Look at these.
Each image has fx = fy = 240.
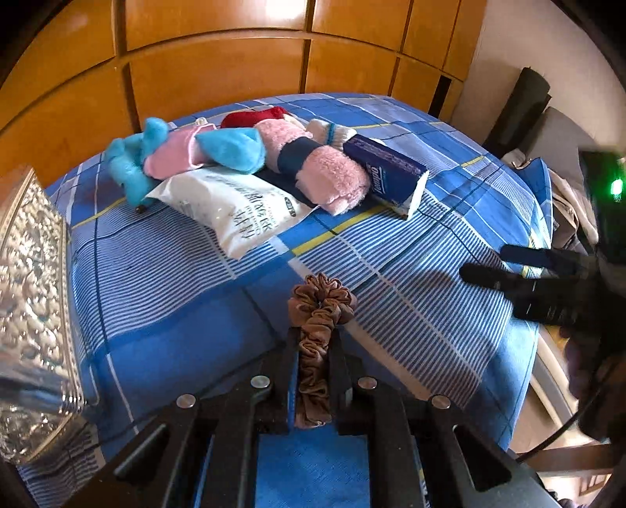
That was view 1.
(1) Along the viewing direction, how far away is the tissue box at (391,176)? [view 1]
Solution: Approximately 170 mm.
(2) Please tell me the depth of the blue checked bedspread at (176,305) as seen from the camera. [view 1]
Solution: Roughly 128 mm from the viewpoint.
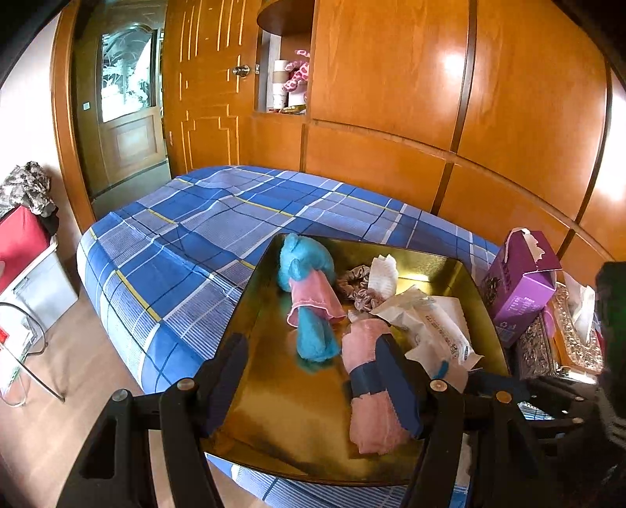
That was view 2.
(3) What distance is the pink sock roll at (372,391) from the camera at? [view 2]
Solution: Roughly 183 mm.
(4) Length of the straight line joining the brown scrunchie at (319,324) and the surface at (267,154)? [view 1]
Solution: They're about 166 mm apart.
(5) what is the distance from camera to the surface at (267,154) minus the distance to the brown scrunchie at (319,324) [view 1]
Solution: It's 92 mm farther away.
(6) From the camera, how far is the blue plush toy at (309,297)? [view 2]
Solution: That's 236 mm.
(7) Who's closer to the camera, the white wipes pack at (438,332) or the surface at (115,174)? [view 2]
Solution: the white wipes pack at (438,332)
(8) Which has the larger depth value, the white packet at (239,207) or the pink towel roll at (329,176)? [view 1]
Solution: The pink towel roll is the farther one.
